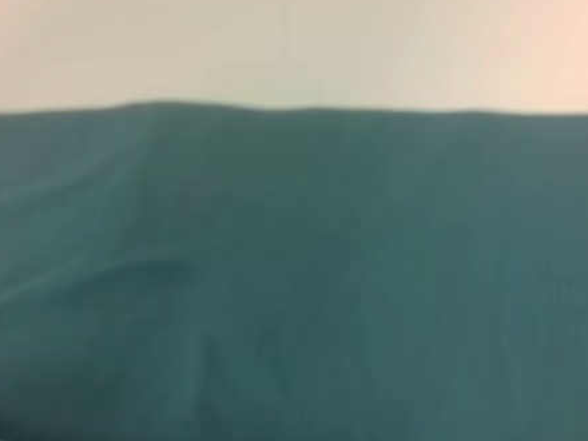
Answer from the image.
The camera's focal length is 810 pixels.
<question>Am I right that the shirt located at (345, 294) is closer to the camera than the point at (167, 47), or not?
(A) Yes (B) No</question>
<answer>A</answer>
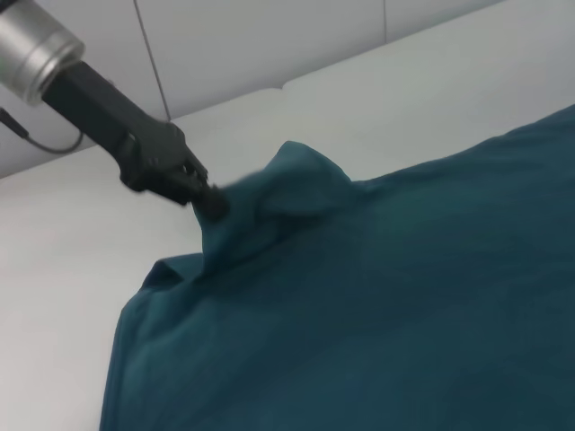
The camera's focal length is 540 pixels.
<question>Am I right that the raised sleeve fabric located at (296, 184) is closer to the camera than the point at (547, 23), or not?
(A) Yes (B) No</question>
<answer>A</answer>
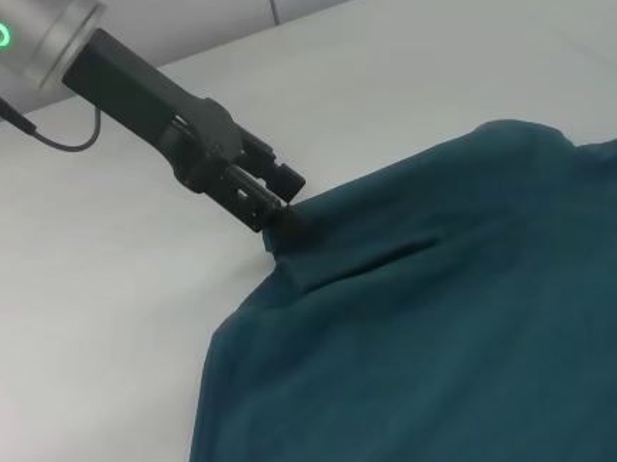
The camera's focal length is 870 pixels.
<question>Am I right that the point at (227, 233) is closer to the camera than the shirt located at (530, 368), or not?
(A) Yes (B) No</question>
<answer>B</answer>
